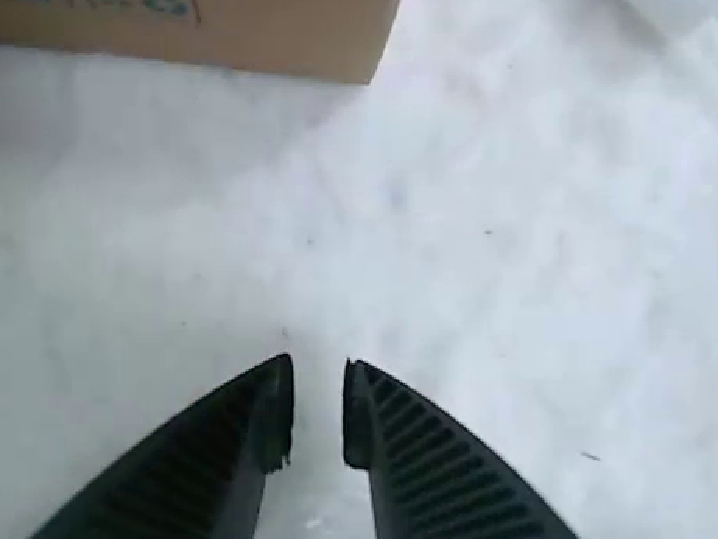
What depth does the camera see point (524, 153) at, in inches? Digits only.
6.4
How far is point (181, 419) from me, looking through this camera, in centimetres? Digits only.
11.3
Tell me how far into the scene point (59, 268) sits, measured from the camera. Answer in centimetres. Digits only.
15.5
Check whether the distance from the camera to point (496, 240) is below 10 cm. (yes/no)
no
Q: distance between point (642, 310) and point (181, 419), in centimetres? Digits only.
10.7
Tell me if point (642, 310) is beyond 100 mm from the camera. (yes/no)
yes
